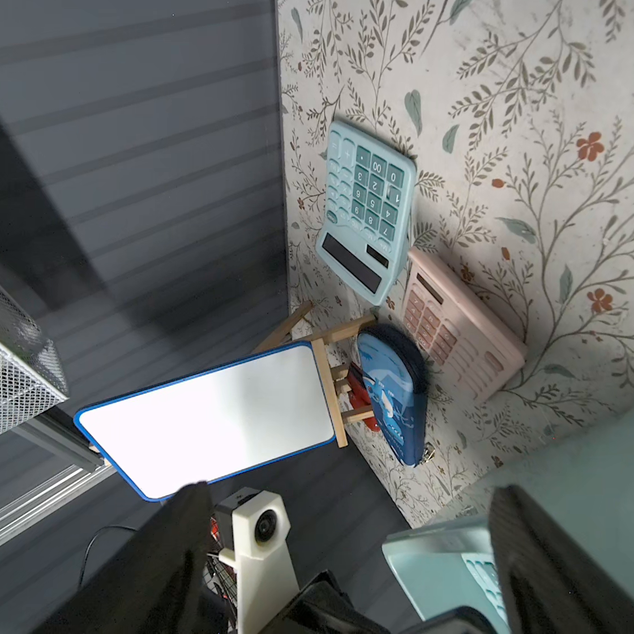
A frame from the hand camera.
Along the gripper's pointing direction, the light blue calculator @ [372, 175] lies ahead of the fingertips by 30.2 cm.
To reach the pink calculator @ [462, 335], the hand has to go right.
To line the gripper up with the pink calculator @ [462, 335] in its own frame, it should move 9.3 cm to the right and 9.5 cm down.
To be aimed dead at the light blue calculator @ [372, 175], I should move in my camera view up.
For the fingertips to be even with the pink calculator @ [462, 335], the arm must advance 21.8 cm.
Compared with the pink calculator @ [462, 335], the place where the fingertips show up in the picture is lower.
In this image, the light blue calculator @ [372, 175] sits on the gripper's right.
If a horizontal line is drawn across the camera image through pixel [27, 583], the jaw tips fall above it.
